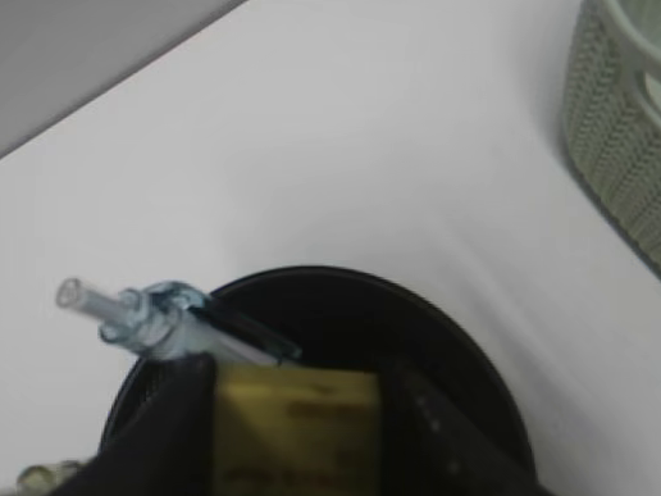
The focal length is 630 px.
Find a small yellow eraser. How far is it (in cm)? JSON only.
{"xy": [295, 429], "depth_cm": 10.9}
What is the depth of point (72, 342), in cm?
24.2
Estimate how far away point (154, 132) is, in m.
0.269
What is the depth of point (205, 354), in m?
0.119
